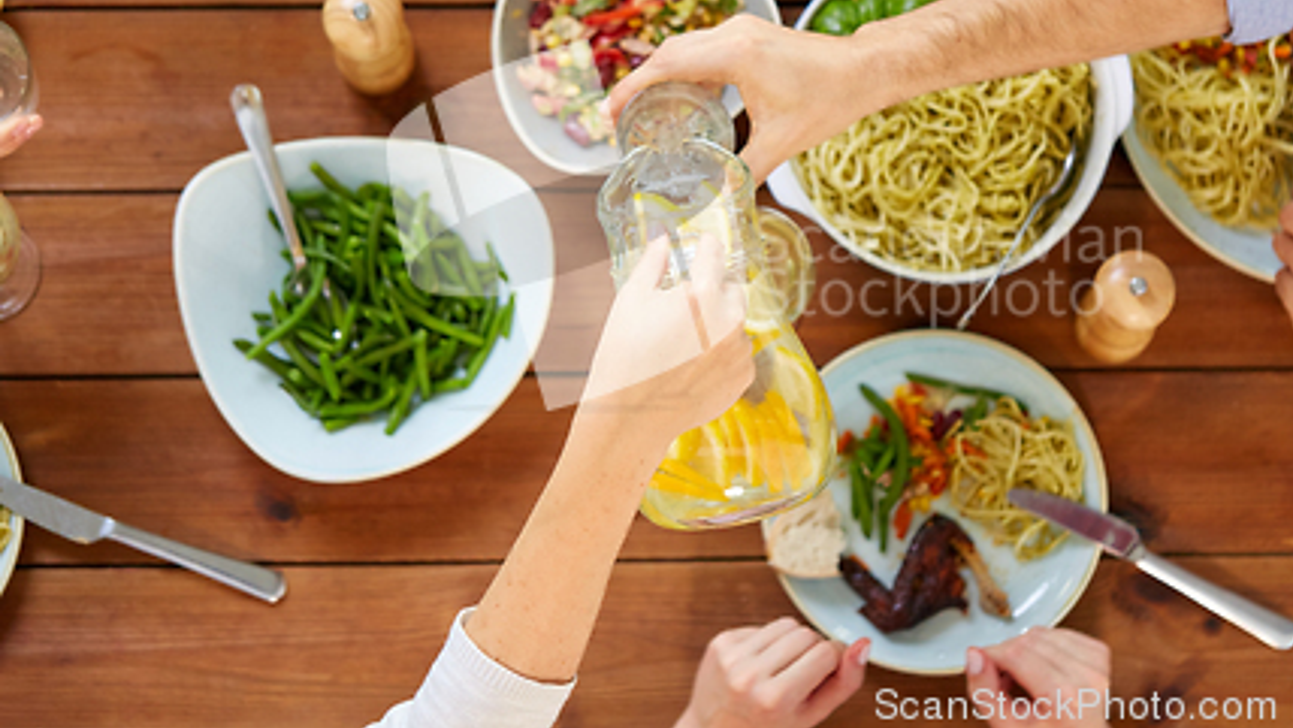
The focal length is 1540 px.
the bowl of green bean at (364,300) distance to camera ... 104.8 cm
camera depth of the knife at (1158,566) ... 103.4 cm
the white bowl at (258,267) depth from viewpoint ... 103.1 cm
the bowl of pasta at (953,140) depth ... 107.7 cm
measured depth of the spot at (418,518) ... 106.5 cm
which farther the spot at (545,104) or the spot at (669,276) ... the spot at (545,104)
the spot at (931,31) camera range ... 94.6 cm
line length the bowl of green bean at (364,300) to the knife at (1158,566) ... 56.7 cm
